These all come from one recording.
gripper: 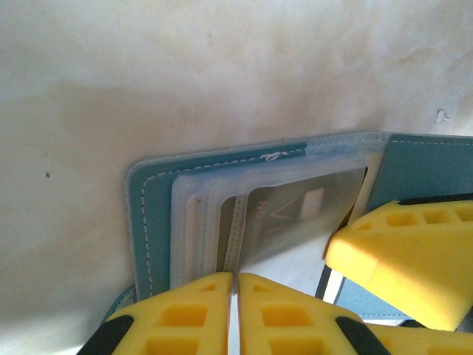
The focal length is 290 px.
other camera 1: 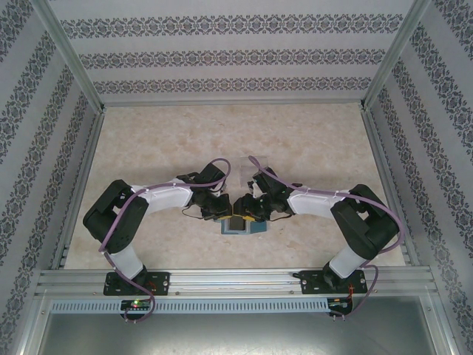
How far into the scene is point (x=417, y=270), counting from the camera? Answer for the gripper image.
10.6 centimetres.
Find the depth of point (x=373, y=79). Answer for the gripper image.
10.7 centimetres.
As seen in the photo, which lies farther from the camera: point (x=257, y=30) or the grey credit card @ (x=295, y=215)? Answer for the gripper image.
The grey credit card @ (x=295, y=215).
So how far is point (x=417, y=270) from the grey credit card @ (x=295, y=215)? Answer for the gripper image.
5.0 centimetres.
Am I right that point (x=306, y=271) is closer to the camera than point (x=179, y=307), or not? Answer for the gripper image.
No.
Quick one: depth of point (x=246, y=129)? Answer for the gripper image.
8.8 centimetres.
